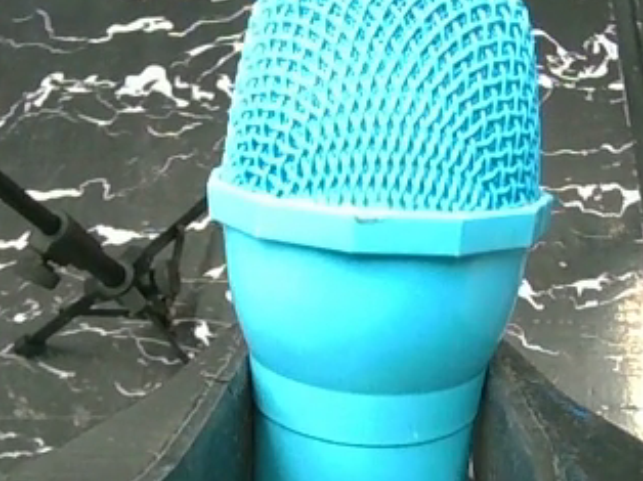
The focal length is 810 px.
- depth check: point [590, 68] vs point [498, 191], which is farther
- I think point [590, 68].
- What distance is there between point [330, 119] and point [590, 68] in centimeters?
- It comes to 50.4 cm.
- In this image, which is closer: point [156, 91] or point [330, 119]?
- Point [330, 119], it seems.
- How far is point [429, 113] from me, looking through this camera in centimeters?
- Approximately 9.9 cm.
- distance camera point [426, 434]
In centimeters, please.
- Approximately 11.2 cm.
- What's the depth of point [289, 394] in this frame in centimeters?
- About 11.2 cm from the camera.
